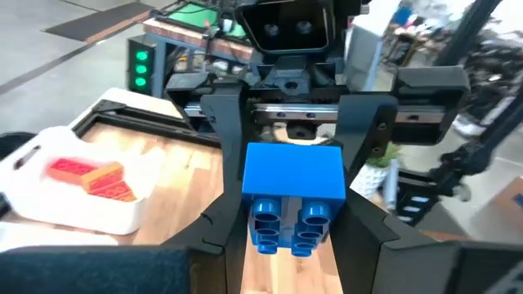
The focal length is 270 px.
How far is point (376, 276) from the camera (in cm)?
6.2
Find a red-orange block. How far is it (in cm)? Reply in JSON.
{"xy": [117, 191], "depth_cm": 44.5}
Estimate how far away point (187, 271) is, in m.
0.040
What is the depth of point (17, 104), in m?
1.757
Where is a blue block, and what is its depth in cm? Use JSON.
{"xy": [292, 190], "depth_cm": 8.6}
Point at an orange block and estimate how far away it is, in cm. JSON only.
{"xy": [66, 170], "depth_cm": 44.7}
